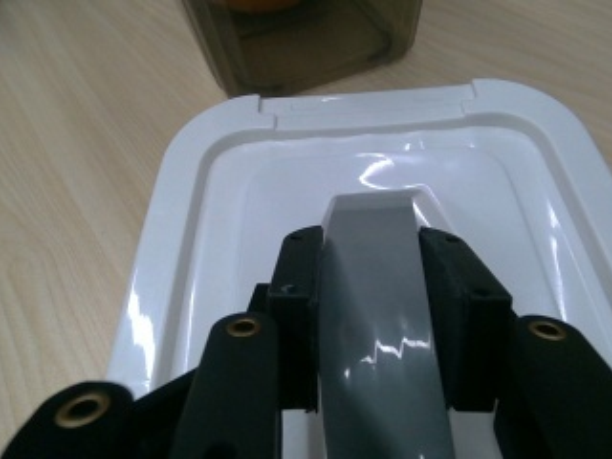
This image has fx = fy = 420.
Input: Guess how far point (385, 119) is from the lens.
Output: 6.6 in.
Input: Estimate the distance between the camera and the grey handle located at (381, 287).
Output: 3.3 in.
Input: How much greater is the camera distance to point (75, 157) than to point (373, 368)?
Output: 6.4 in.
Input: Depth reading at point (262, 341)?
Output: 2.5 in.
Input: point (314, 310) further than 1 in from cam
Answer yes or no.
Output: Yes.
Input: between point (371, 29) and point (196, 278) which is further from camera
Output: Point (371, 29).
Input: Point (314, 310) and the grey handle located at (381, 287): distance?
Output: 0.7 in.
